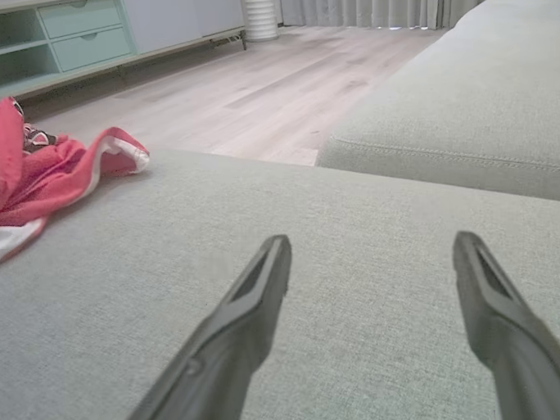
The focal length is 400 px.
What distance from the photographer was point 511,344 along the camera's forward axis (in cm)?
6.8

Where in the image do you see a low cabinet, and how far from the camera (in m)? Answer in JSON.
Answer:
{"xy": [46, 33], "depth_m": 2.071}

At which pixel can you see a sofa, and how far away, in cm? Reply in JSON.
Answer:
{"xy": [536, 92], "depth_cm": 56.9}

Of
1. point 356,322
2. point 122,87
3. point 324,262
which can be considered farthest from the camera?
point 122,87

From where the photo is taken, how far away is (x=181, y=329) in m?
0.258

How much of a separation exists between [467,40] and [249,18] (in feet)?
8.672

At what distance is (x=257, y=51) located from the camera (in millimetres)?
3066

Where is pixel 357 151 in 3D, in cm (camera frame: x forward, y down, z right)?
(58.5, -8.7, 11.3)

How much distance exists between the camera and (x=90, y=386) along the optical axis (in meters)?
0.238

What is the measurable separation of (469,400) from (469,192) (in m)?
0.231

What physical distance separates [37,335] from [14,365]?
22 mm

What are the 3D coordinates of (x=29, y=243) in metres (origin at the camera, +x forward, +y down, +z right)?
(0.390, 0.029, -0.211)

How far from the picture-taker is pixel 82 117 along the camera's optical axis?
6.976 feet

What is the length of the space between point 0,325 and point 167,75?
262.8cm

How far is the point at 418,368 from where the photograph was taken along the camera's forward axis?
0.644ft

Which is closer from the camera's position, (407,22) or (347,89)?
(347,89)

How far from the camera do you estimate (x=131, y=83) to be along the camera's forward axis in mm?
2608

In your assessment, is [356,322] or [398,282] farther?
[398,282]

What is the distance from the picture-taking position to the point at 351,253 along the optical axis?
0.289 m
